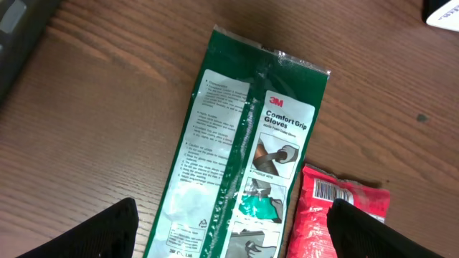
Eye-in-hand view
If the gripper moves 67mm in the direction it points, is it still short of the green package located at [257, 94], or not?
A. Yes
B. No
A
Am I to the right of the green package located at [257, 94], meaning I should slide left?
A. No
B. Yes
A
